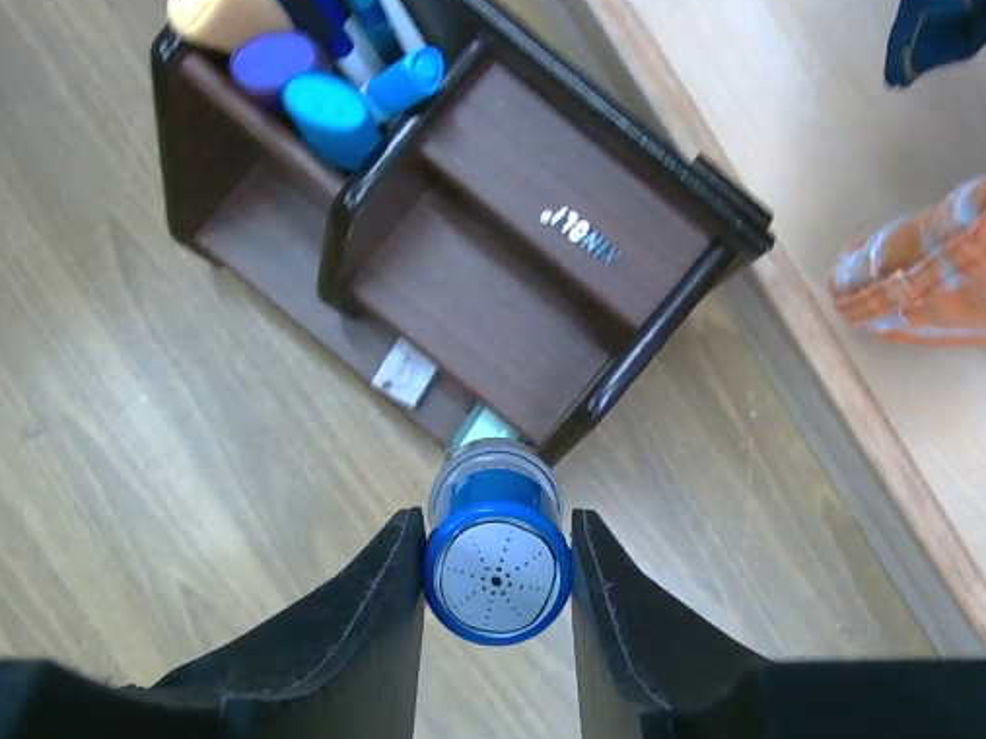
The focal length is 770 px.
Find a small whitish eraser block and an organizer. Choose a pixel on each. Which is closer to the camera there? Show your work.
Small whitish eraser block: at (405, 372), depth ≈ 31.4 cm
Organizer: at (522, 236), depth ≈ 24.7 cm
Depths: 24.7 < 31.4
Closer: organizer
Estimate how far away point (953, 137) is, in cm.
39.0
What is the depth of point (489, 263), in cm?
28.5
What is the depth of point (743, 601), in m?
0.375
